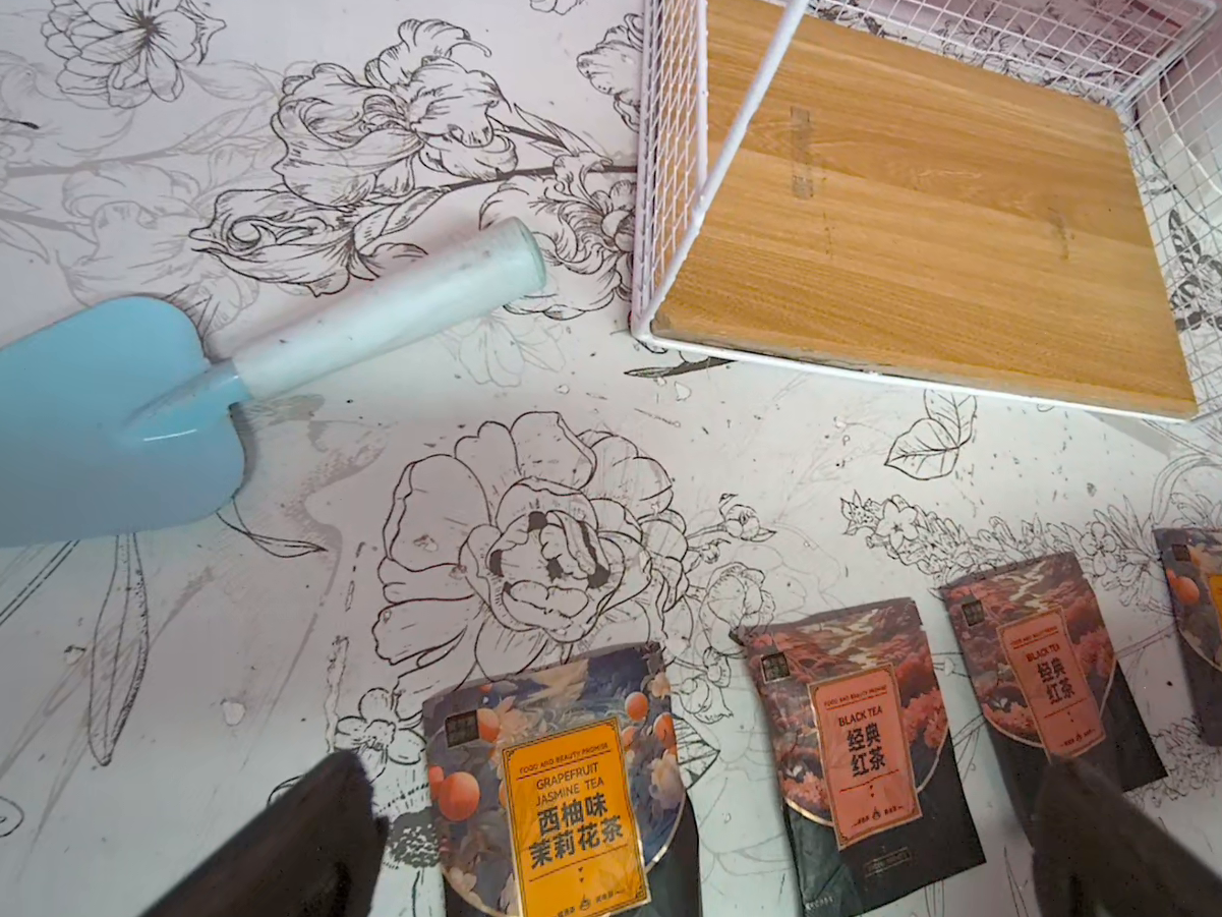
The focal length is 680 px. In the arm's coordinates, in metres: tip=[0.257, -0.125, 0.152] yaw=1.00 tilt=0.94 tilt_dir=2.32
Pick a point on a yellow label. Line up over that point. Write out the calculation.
Yellow label: at (574, 832)
Spot straight below the gripper: (567, 765)
Gap right in the picture ~ 0.003 m
Gap up in the picture ~ -0.017 m
Picture right, in the arm's axes = (cos(yaw), sin(yaw)) = (cos(1.00), sin(1.00)) = (0.540, 0.841)
Picture up, in the arm's axes = (-sin(yaw), cos(yaw)) = (-0.841, 0.540)
Move = gap right * picture right + gap up * picture up = 0.003 * (0.540, 0.841) + (-0.017) * (-0.841, 0.540) = (0.016, -0.007) m
Goal = tip + move = (0.257, -0.125) + (0.016, -0.007) = (0.273, -0.132) m
Distance to move = sqrt(0.016**2 + (-0.007)**2) = 0.017 m
Already lined up (within 0.02 m)? 0.017 < 0.02, so yes
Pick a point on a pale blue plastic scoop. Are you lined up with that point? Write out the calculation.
Pale blue plastic scoop: at (79, 437)
Spot straight below the gripper: (567, 765)
Gap right in the picture ~ -0.151 m
Gap up in the picture ~ 0.083 m
Picture right, in the arm's axes = (cos(yaw), sin(yaw)) = (cos(1.00), sin(1.00)) = (0.540, 0.841)
Picture up, in the arm's axes = (-sin(yaw), cos(yaw)) = (-0.841, 0.540)
Move = gap right * picture right + gap up * picture up = -0.151 * (0.540, 0.841) + 0.083 * (-0.841, 0.540) = (-0.151, -0.082) m
Goal = tip + move = (0.257, -0.125) + (-0.151, -0.082) = (0.106, -0.207) m
Distance to move = sqrt((-0.151)**2 + (-0.082)**2) = 0.172 m
Lined up (within 0.02 m)? 0.172 >= 0.02, so no
